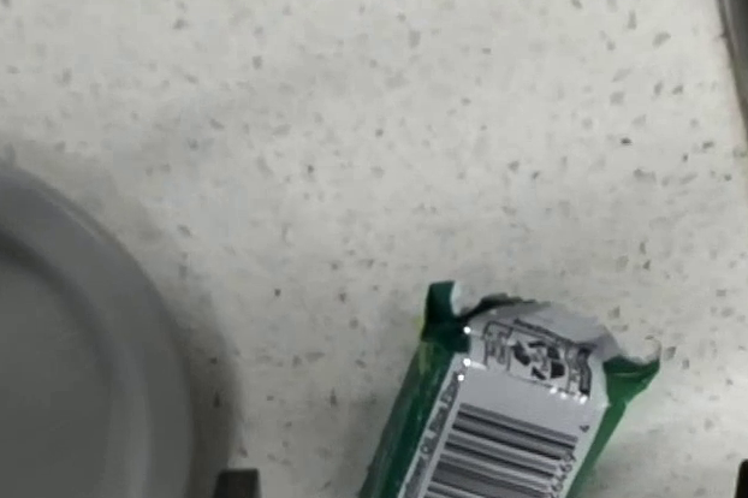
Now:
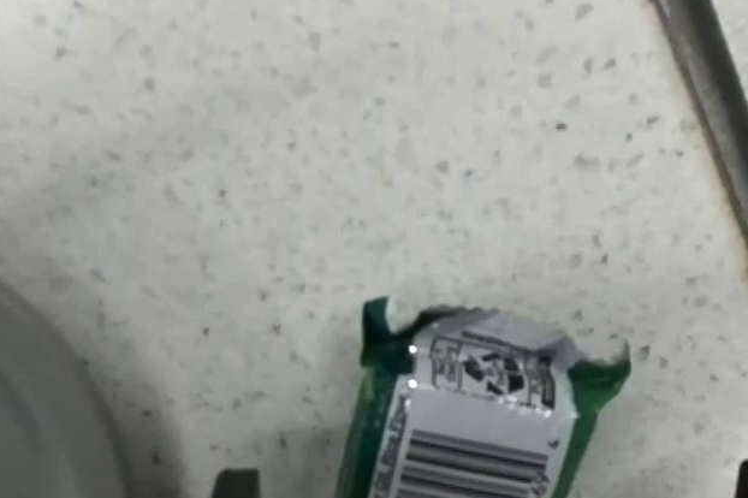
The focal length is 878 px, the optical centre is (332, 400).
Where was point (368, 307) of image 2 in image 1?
[433, 288]
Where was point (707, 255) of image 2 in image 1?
[739, 271]
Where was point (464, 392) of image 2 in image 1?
[511, 375]
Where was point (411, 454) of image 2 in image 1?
[457, 424]
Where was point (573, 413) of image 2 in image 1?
[604, 402]
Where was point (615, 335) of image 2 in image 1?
[650, 336]
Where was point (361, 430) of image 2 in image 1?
[412, 397]
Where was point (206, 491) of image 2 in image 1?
[255, 437]
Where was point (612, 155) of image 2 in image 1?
[667, 173]
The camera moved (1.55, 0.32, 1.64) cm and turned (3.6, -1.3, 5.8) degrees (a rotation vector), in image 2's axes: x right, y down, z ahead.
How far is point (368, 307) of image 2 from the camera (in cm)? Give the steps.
In image 1: (433, 288)
Lens distortion: small
Without the rotation = (433, 288) rotated by (-3.6, 1.3, -5.8) degrees = (443, 333)
Disparity in x = 443 - 368 = 75 px
Pixels from centre = 443 - 332 = 111 px
Depth = (focal length * move right - pixels from centre * move ahead) / disparity = (878 * 1.55 - 111 * 1.64) / 75 = (1360.9 - 182.04) / 75 = 1178.86 / 75 = 15.7 cm
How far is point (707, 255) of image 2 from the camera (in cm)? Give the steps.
In image 1: (739, 271)
Lens distortion: small
Without the rotation = (739, 271) rotated by (-3.6, 1.3, -5.8) degrees = (747, 284)
Disparity in x = 747 - 707 = 40 px
Pixels from centre = 747 - 332 = 415 px
Depth = (focal length * move right - pixels from centre * move ahead) / disparity = (878 * 1.55 - 415 * 1.64) / 40 = (1360.9 - 680.6) / 40 = 680.3 / 40 = 17.0 cm
